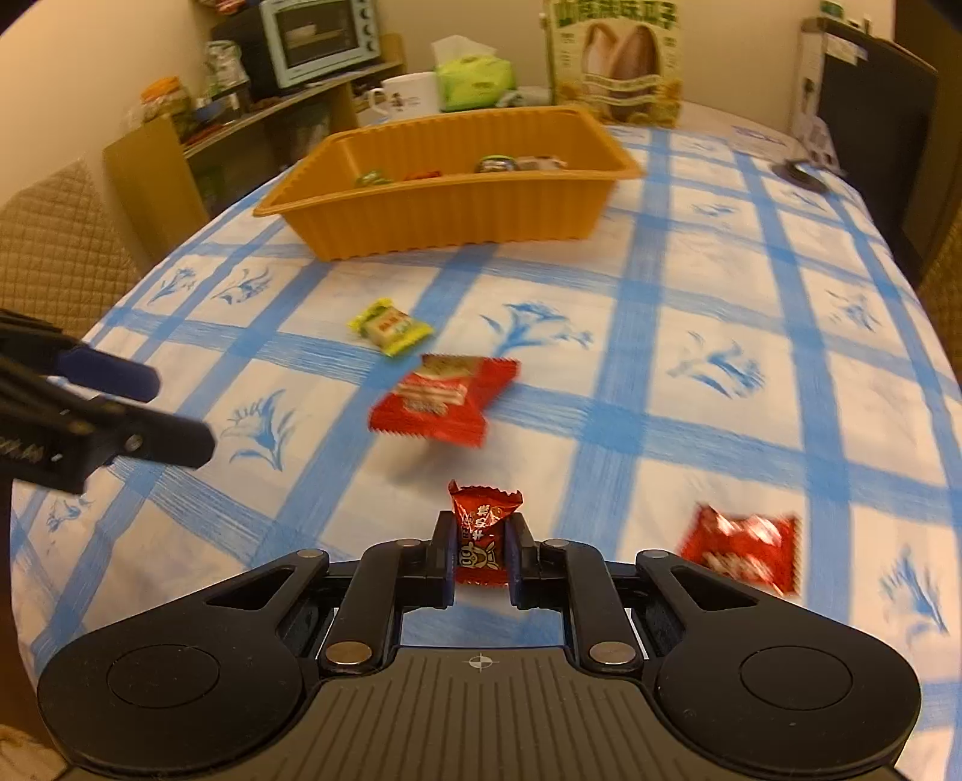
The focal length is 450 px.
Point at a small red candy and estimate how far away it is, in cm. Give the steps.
Pixel: (481, 534)
Opposite edges: (472, 584), (486, 486)
Size in the image = sqrt((486 - 472)**2 + (584 - 486)**2) = 99 px
Actual size ~ 3.1 cm
Depth = focal length * actual size / size in the image = 450 * 3.1 / 99 = 14.1 cm
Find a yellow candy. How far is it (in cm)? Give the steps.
Pixel: (391, 326)
Opposite edges: (376, 347), (403, 311)
Size in the image = sqrt((403 - 376)**2 + (347 - 311)**2) = 45 px
Actual size ~ 2.6 cm
Depth = focal length * actual size / size in the image = 450 * 2.6 / 45 = 26.0 cm
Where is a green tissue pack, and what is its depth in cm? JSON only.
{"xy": [474, 82], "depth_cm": 60.4}
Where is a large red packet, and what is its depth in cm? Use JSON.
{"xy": [445, 399], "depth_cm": 18.1}
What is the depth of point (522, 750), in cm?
4.0
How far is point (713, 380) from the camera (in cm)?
21.9
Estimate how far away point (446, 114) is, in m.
0.387
